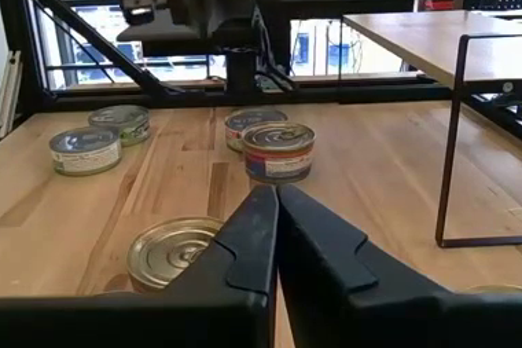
**So how far away from us is the tuna tin at (279, 140) in this picture in centimetres? Number only.**
50.0

